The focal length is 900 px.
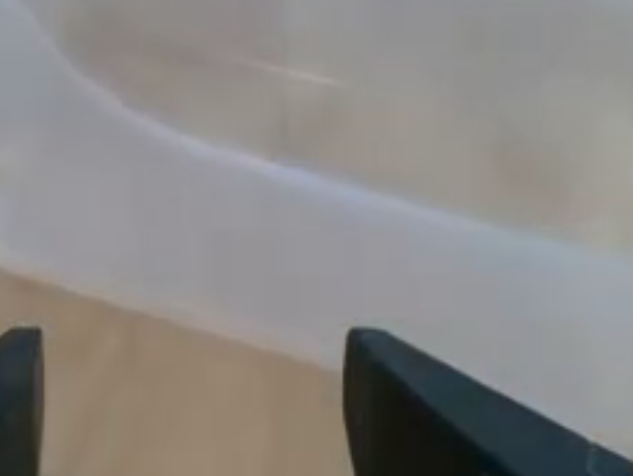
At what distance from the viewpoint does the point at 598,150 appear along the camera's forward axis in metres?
0.215

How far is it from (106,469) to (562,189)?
116 mm

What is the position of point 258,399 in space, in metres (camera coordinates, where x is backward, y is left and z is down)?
(-0.157, 0.011, 0.028)

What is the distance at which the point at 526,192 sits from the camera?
20.2cm

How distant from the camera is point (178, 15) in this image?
19.4 centimetres

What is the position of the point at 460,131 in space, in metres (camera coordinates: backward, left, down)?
(-0.204, -0.030, -0.023)

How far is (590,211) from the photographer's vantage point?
205mm

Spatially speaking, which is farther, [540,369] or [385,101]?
[385,101]

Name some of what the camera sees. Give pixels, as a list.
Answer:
- tray wall [377, 225]

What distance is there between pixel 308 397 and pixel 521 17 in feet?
0.382

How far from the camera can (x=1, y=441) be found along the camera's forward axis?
0.078 m

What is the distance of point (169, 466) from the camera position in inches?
5.73

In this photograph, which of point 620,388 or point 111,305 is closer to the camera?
point 111,305

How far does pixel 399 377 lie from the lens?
0.094 metres

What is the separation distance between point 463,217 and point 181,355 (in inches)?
2.60

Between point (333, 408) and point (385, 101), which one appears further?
point (385, 101)

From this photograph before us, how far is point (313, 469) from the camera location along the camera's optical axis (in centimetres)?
15.5

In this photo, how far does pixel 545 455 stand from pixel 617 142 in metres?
0.152
